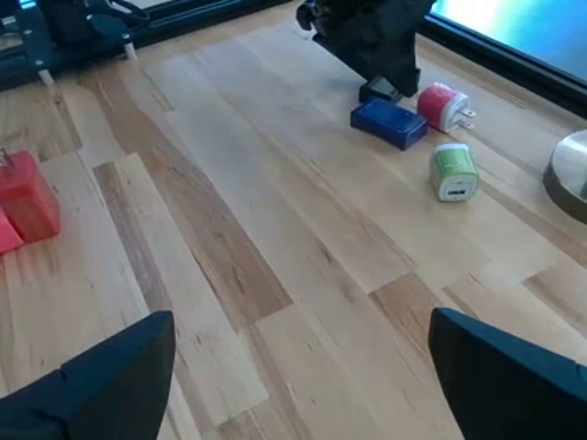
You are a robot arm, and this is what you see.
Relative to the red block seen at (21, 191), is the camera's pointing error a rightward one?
Yes
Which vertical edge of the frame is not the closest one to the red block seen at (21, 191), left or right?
Right
